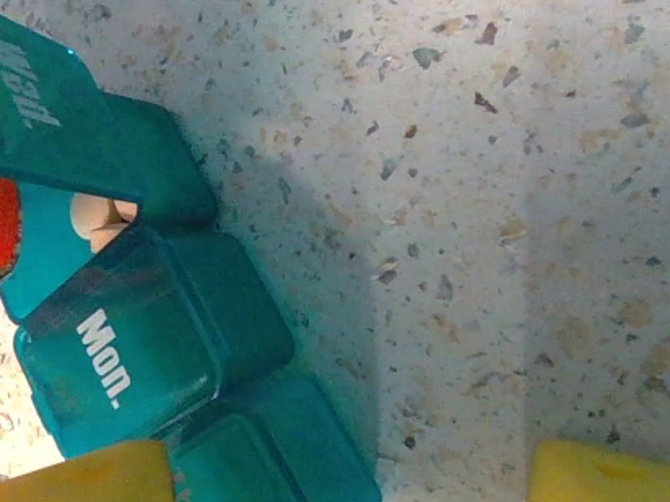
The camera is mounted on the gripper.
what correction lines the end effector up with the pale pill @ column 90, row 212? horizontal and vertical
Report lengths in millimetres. 44 mm left / 28 mm up
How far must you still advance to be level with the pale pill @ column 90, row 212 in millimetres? 31 mm
